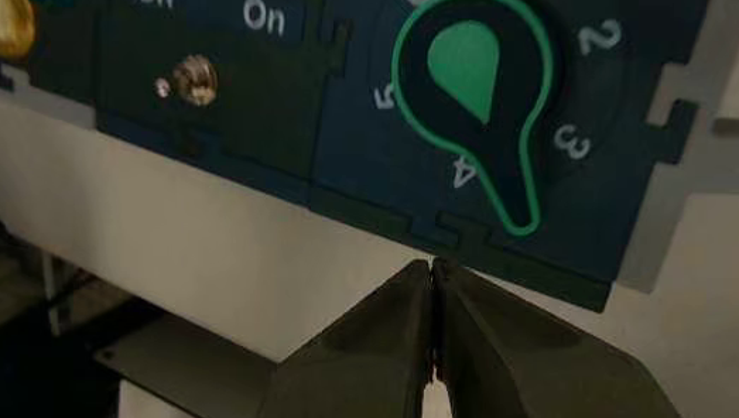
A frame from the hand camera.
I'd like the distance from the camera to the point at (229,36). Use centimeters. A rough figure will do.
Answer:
approximately 20 centimeters
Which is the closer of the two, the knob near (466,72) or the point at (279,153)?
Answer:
the knob near (466,72)
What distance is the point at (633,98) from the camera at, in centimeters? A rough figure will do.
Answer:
approximately 15 centimeters
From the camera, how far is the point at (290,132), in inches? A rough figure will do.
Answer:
approximately 8 inches
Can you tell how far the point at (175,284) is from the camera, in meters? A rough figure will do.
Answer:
approximately 0.37 meters
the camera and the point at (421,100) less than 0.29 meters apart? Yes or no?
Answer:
yes
